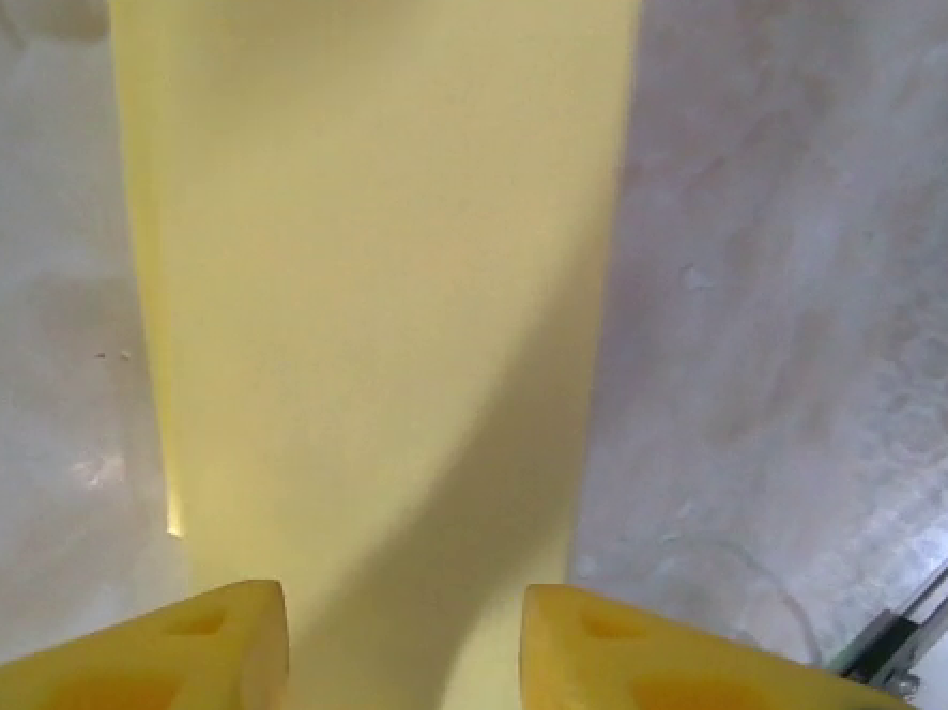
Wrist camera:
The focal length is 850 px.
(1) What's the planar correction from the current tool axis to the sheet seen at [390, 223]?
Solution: 2mm to the left, 25mm up
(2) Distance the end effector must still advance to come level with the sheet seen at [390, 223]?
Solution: 63mm
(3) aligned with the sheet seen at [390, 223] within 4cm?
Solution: Yes
